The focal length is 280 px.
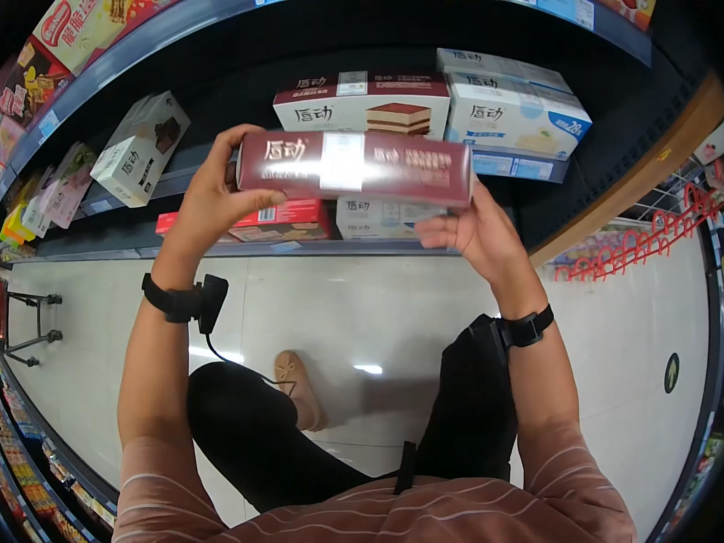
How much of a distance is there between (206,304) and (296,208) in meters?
0.326

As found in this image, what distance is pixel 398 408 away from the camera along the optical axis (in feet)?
2.399

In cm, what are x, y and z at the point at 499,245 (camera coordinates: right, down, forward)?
(15.3, -2.9, 28.2)

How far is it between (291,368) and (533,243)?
28.42 inches

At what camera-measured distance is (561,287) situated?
77.4 centimetres

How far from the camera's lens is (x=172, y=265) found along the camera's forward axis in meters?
0.232

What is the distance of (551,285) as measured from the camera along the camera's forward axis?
774mm

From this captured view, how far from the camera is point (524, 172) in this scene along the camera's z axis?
400 mm

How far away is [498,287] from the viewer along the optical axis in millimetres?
306

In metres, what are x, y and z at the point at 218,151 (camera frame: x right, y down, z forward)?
(-0.141, -0.121, 0.233)

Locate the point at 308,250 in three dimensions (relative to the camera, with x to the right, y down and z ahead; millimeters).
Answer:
(-135, -52, 692)

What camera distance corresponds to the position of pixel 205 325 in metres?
0.297

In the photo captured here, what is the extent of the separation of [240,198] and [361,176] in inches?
4.76

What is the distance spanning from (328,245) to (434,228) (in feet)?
1.267

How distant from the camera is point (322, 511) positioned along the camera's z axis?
0.711ft

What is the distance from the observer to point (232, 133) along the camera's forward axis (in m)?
0.233

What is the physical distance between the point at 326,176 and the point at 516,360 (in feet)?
1.041
